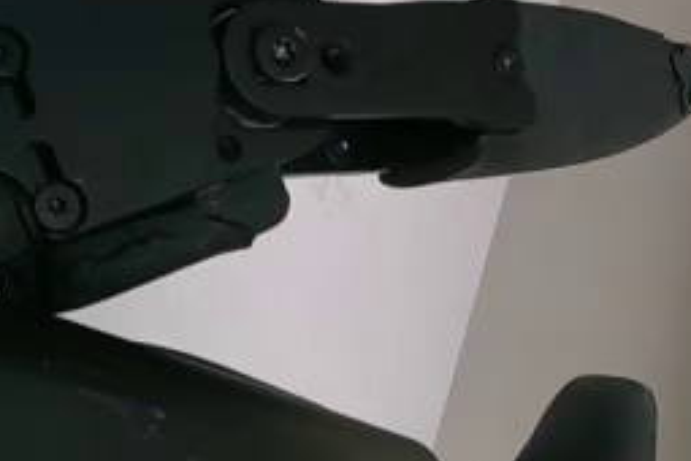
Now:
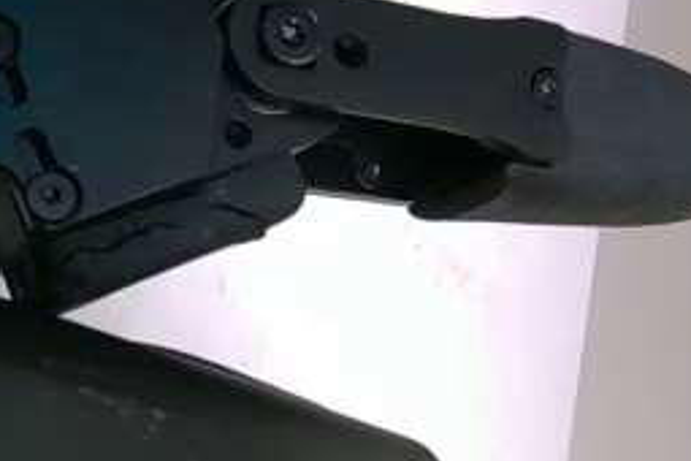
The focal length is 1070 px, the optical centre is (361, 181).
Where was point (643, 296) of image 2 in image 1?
[555, 300]
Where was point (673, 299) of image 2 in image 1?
[583, 305]
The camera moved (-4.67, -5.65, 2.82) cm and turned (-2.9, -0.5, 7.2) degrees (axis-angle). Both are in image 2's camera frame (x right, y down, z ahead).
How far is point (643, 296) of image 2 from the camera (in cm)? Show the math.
Match in image 1: (555, 300)
Lens distortion: small
Without the rotation = (555, 300) rotated by (2.9, 0.5, -7.2) degrees = (574, 220)
Shift in y = 220 − 296 = -76 px
Pixels from centre = 220 − 181 = 39 px
Depth = (focal length × move down − pixels from centre × move ahead) ÷ shift = (1070 × (-5.65) − 39 × 2.82) ÷ (-76) = (-6045.5 − 109.98) ÷ (-76) = -6155.48 ÷ (-76) = 81.0 cm
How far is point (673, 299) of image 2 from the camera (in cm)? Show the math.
Match in image 1: (583, 305)
Lens distortion: small
Without the rotation = (583, 305) rotated by (2.9, 0.5, -7.2) degrees = (602, 221)
Shift in y = 221 − 299 = -78 px
Pixels from centre = 221 − 181 = 40 px
Depth = (focal length × move down − pixels from centre × move ahead) ÷ shift = (1070 × (-5.65) − 40 × 2.82) ÷ (-78) = (-6045.5 − 112.8) ÷ (-78) = -6158.3 ÷ (-78) = 79.0 cm
